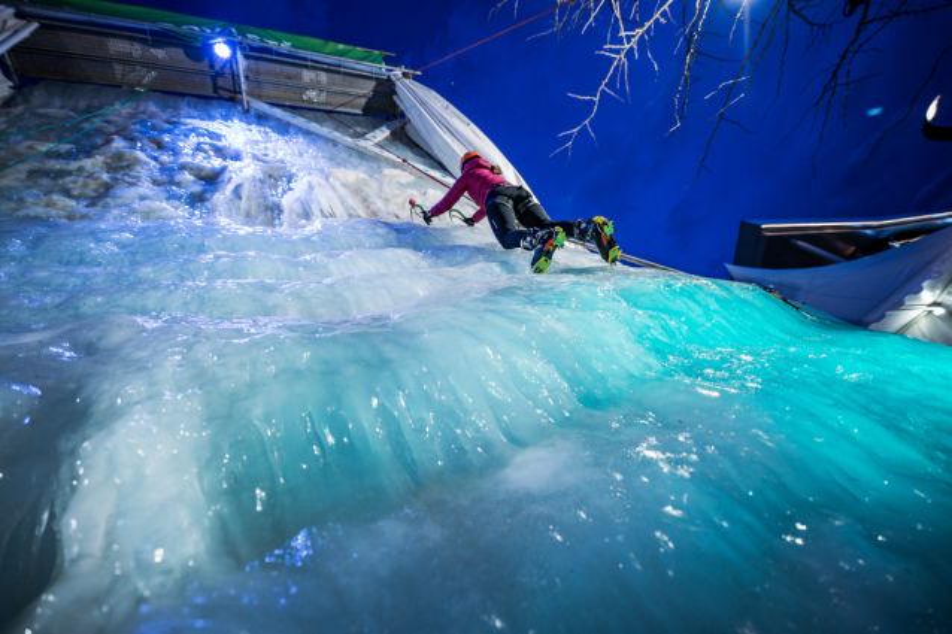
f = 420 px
1. Give me the width of the pink jacket at pixel <470, 187>, please.
(1) 0.80 m
(2) 0.45 m
(3) 1.42 m
(2) 0.45 m
2. how wide would u say the ice climber at pixel <523, 212> is
(1) 0.33 m
(2) 0.51 m
(2) 0.51 m
3. Please estimate how far the pink jacket at pixel <470, 187> lies from the ice climber at pixel <523, 212>.
(1) 0.62 m
(2) 0.31 m
(1) 0.62 m
4. Looking at this photo, what's the depth of the pink jacket at pixel <470, 187>?
(1) 1.30 m
(2) 3.94 m
(3) 2.26 m
(2) 3.94 m
5. How far does the ice climber at pixel <523, 212> lie from the point of view of this shot?
(1) 6.23 m
(2) 3.65 m
(2) 3.65 m
